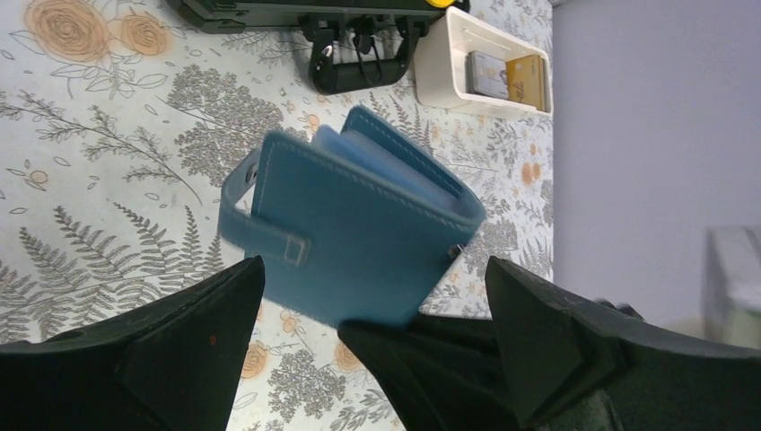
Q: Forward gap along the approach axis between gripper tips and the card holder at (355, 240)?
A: Around 0.010 metres
